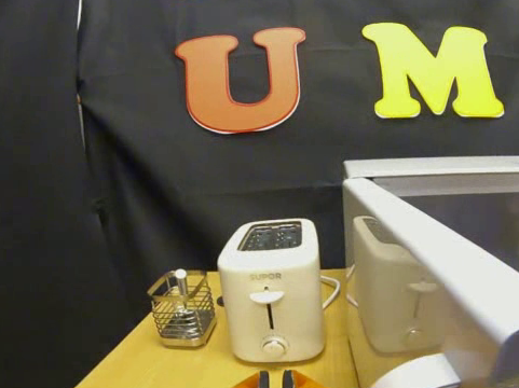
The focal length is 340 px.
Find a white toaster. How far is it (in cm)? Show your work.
Location: (268, 262)
Edge pixels: (222, 295), (320, 288)
Size in pixels = √((320 − 222)² + (295 − 288)²) = 98 px
Physical size ≈ 11.2 cm
Distance from the camera = focal length × physical size ÷ size in pixels = 340 × 11.2 ÷ 98 = 38.9 cm
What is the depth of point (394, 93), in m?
0.726
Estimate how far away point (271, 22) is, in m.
0.685
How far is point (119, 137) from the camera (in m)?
0.708
